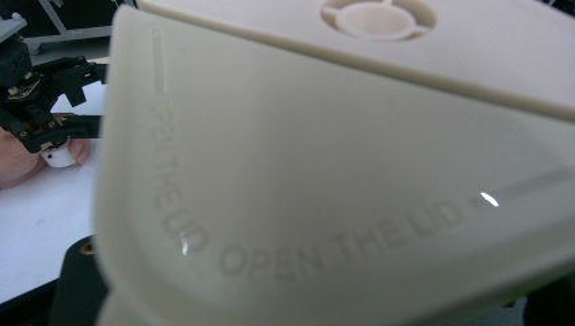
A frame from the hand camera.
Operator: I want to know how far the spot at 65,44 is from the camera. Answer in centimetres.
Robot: Maybe 163.7 cm.
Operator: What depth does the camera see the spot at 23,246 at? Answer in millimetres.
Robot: 310 mm, roughly.
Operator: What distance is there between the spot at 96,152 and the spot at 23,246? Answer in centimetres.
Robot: ~13.1 cm
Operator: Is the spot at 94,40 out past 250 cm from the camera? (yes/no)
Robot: no
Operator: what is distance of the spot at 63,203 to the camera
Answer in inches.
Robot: It's 13.4 in away.
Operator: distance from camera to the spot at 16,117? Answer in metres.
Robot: Its depth is about 0.277 m.
